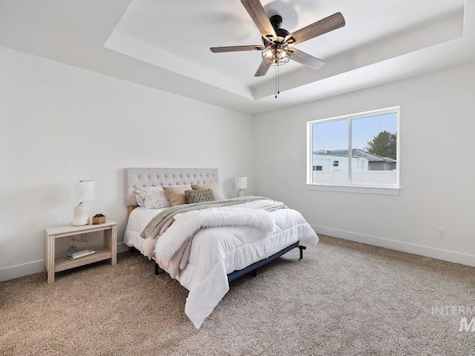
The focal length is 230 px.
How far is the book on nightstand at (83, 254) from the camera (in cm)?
265.7
